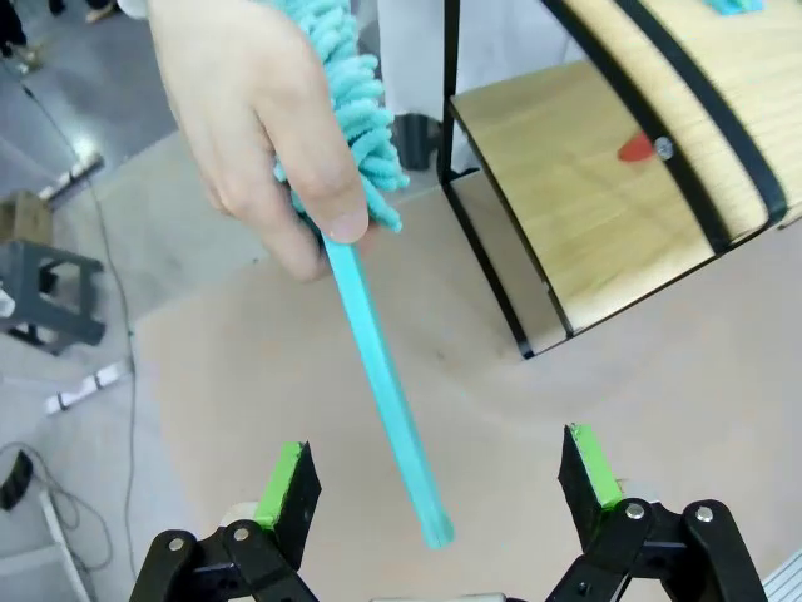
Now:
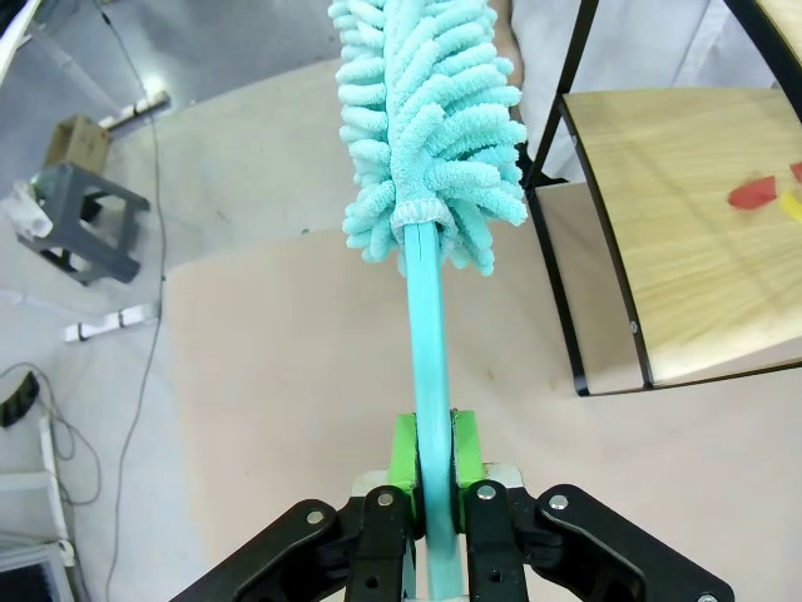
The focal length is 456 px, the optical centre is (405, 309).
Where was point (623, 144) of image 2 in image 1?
[510, 129]
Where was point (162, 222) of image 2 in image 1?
[118, 280]
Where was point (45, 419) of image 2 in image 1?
[45, 493]
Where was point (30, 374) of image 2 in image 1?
[21, 453]
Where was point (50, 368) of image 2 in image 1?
[39, 442]
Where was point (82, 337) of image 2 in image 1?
[63, 407]
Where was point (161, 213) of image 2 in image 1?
[115, 271]
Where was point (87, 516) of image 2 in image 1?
[105, 578]
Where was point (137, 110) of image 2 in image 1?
[73, 176]
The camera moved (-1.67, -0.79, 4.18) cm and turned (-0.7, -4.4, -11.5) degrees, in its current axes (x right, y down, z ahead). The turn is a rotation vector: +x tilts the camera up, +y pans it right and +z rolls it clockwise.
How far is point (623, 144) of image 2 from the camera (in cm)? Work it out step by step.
Match in image 1: (510, 129)
Lens distortion: too large to triangulate
Depth ≈ 26.6 cm
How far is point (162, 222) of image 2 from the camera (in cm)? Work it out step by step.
Match in image 1: (118, 280)
Lens distortion: too large to triangulate
Depth ≈ 152.4 cm
